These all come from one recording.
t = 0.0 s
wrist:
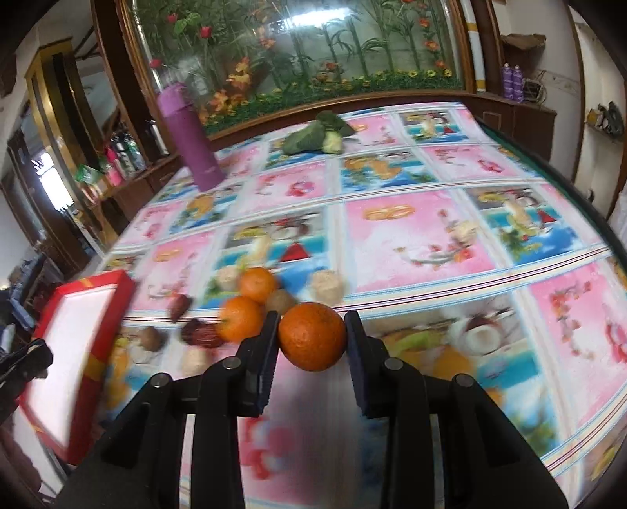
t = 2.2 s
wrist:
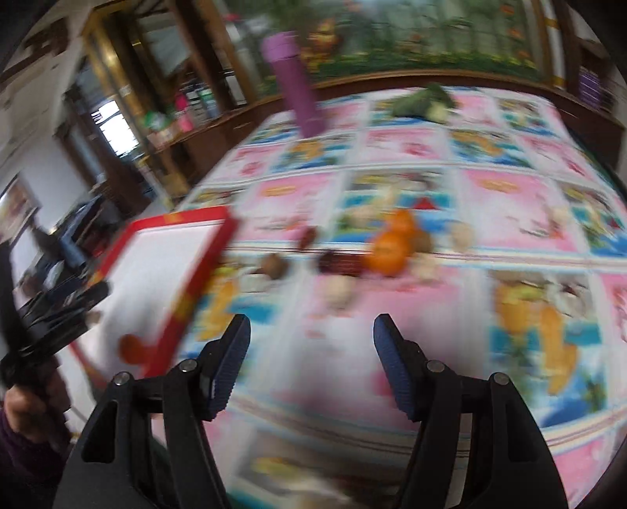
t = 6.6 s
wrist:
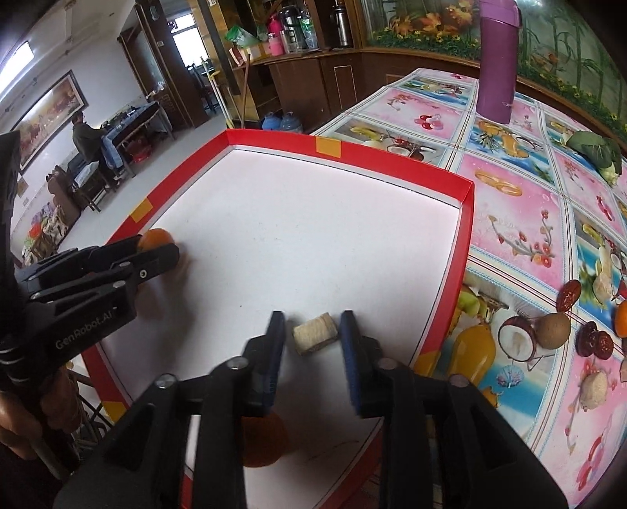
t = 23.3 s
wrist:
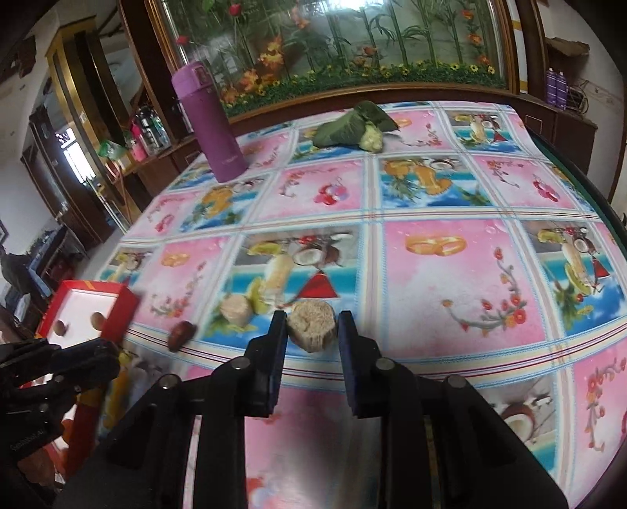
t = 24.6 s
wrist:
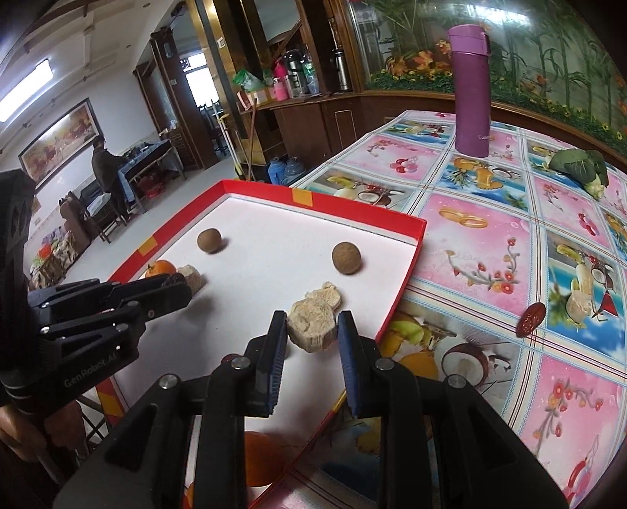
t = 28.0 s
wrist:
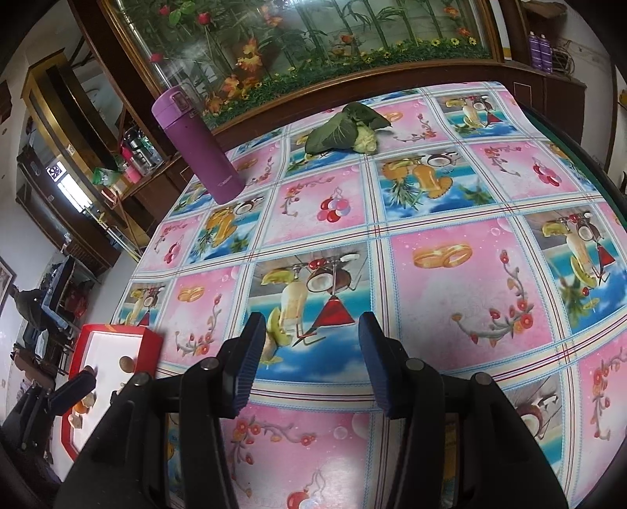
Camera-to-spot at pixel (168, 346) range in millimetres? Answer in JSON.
{"answer_mm": 242}
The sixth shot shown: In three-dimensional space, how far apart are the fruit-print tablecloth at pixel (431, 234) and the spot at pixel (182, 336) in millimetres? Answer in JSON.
{"answer_mm": 286}
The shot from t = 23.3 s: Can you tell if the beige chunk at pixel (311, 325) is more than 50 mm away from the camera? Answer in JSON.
{"answer": true}
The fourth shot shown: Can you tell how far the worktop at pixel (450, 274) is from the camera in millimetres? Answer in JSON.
{"answer_mm": 160}
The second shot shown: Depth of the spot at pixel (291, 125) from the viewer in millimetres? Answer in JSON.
{"answer_mm": 522}
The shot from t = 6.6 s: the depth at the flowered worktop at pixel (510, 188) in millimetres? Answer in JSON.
{"answer_mm": 167}
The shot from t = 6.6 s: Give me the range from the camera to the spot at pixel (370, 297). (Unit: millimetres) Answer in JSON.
{"answer_mm": 134}
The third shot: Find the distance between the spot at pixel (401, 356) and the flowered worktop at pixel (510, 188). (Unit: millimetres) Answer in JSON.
{"answer_mm": 197}
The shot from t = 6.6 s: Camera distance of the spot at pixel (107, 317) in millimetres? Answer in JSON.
{"answer_mm": 74}
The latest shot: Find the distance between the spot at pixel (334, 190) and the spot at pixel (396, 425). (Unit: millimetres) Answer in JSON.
{"answer_mm": 264}
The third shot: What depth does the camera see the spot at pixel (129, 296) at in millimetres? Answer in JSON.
{"answer_mm": 86}
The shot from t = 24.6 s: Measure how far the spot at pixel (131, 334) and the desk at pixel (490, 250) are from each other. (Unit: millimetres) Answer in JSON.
{"answer_mm": 263}
